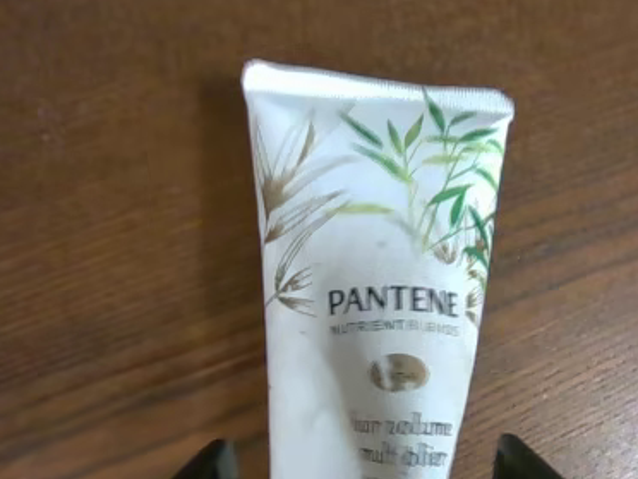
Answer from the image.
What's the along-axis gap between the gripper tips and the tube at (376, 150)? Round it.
For the fingertips to be even with the tube at (376, 150), the arm must advance 8 cm.

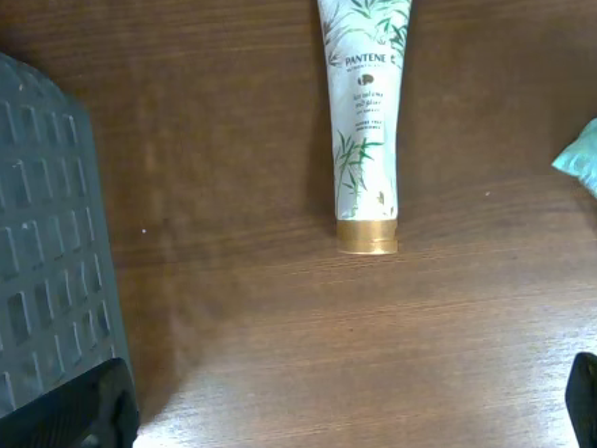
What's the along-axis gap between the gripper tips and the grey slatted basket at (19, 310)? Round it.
For the fingertips to be even with the grey slatted basket at (19, 310), the arm must advance 13 cm.

